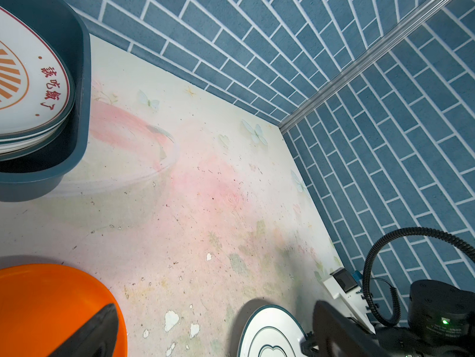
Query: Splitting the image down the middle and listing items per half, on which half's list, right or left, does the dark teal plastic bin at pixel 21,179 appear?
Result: Left.
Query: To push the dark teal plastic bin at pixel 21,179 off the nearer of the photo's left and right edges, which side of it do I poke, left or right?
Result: Right.
